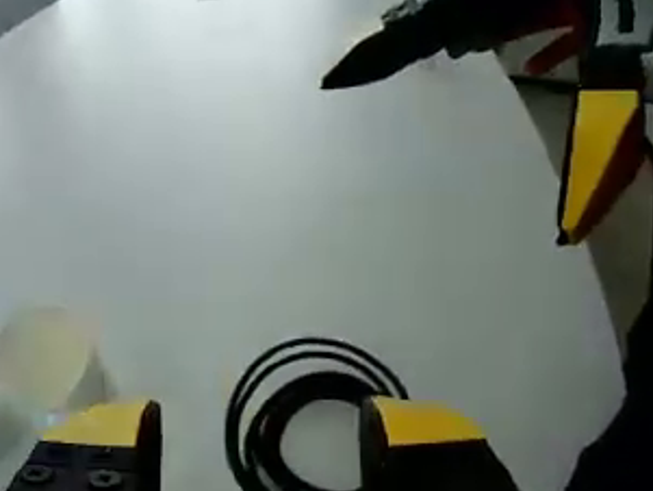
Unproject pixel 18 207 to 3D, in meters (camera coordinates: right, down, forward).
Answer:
(-0.342, -0.033, 0.431)

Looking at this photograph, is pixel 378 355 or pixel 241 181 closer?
pixel 378 355

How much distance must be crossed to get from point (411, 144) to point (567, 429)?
0.327m

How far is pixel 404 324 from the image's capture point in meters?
0.335

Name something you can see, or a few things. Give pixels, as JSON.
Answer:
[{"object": "cable coil", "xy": [309, 429]}]

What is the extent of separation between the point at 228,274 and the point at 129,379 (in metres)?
0.118

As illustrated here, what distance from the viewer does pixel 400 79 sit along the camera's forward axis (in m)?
0.584

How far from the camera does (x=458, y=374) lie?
0.999 ft

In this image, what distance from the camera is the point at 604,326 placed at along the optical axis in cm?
31.9

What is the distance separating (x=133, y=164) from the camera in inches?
18.76

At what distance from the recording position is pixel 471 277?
36.1 centimetres

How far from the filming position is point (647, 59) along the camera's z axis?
0.122 meters

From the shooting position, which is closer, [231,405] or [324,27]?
[231,405]

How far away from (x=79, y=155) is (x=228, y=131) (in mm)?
190

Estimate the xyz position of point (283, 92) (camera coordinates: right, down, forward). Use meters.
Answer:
(-0.055, -0.197, 0.571)

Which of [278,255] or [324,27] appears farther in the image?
[324,27]

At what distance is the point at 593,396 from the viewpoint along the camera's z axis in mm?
281

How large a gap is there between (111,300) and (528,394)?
0.327 m
